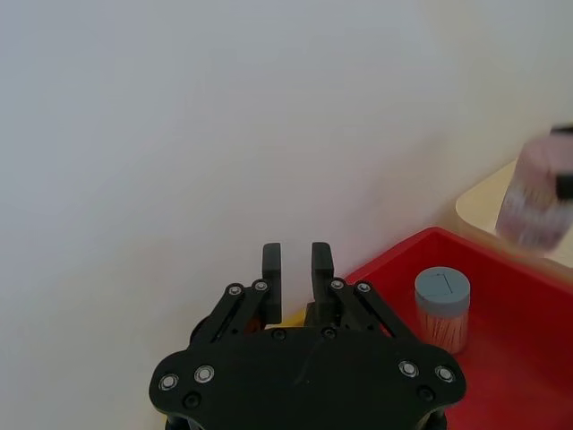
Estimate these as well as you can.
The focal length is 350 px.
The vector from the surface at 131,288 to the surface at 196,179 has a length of 4 inches.
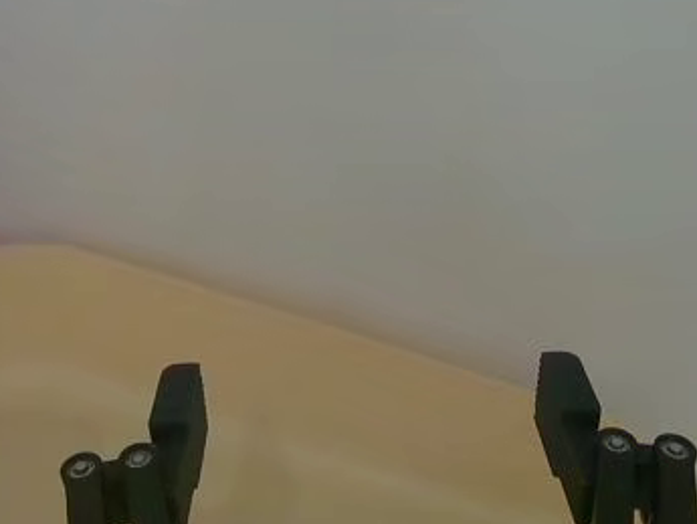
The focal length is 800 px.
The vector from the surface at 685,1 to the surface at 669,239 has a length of 4 inches.
